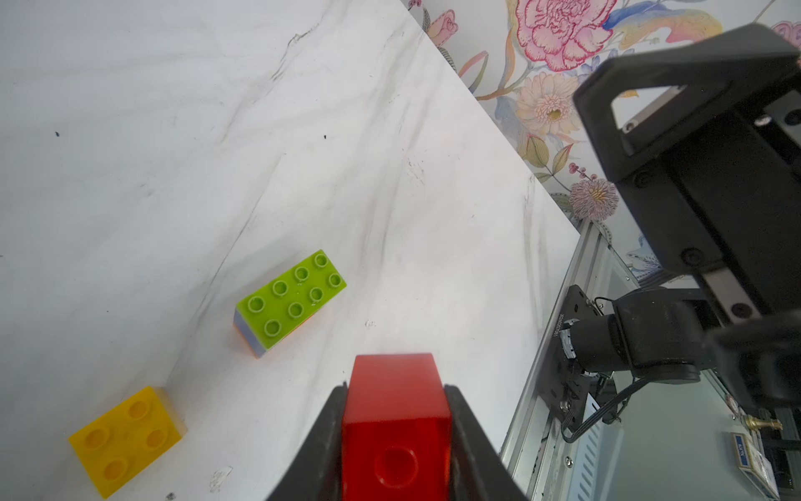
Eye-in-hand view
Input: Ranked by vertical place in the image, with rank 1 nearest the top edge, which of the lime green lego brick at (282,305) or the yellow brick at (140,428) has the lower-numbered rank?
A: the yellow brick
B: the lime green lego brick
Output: B
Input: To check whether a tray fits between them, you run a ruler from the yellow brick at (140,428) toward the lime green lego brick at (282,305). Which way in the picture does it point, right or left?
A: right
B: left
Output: A
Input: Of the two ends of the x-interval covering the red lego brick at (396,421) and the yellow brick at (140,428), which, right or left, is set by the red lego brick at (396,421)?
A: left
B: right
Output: B
